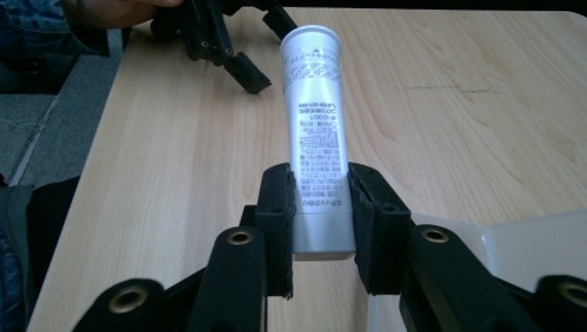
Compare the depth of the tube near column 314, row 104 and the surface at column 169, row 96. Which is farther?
the surface at column 169, row 96
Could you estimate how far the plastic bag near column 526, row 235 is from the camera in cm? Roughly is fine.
~19 centimetres
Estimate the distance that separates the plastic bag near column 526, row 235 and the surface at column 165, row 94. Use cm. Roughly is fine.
~31 centimetres
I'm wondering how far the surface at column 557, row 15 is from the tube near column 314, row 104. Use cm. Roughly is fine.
~52 centimetres
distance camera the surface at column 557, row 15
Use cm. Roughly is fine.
~42 centimetres
